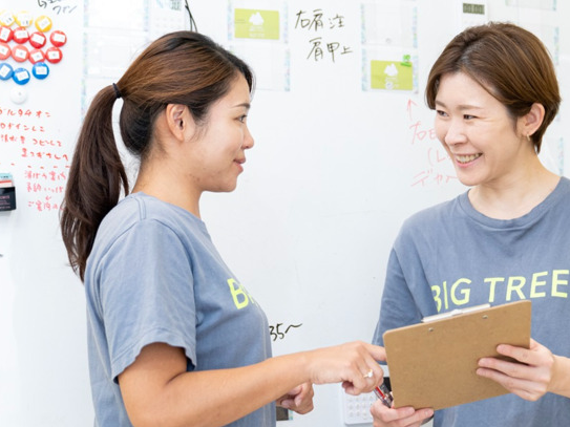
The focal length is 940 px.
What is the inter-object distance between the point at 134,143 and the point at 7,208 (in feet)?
1.84

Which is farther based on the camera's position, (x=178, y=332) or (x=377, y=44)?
(x=377, y=44)

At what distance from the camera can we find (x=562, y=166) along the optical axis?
223 cm

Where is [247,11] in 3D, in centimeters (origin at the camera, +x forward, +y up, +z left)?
(206, 44, 8)

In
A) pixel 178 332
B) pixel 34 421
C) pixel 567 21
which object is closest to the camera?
pixel 178 332

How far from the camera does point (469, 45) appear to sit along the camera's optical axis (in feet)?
5.21

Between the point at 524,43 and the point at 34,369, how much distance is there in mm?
1126

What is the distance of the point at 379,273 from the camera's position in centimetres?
212

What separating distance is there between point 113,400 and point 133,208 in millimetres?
261

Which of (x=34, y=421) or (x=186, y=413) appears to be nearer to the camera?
(x=186, y=413)

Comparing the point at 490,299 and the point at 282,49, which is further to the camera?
the point at 282,49

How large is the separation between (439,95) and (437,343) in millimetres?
532

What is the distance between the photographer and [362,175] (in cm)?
212

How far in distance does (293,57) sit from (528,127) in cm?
67

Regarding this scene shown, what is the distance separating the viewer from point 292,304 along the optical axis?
2060 mm

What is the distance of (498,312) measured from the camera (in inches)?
47.4

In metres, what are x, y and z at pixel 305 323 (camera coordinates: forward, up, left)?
(2.07, -0.24, -0.05)

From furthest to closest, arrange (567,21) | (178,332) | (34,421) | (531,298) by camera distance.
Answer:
(567,21) > (34,421) > (531,298) > (178,332)

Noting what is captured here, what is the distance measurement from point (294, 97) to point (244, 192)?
0.24m

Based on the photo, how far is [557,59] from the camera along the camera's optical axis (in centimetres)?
225

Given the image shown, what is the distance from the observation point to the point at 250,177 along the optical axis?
2.06 meters

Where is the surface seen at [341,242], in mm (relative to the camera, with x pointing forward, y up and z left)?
(2103, -65, -126)

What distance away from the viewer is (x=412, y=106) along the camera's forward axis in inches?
84.5
